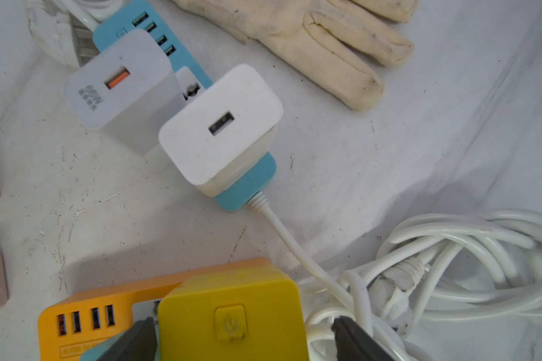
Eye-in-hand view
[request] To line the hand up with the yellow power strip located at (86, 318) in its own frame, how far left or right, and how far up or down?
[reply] Left by 4 in, down by 2 in.
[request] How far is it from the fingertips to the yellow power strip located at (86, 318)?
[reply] 5 in.
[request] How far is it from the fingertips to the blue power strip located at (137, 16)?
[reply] 8 in.
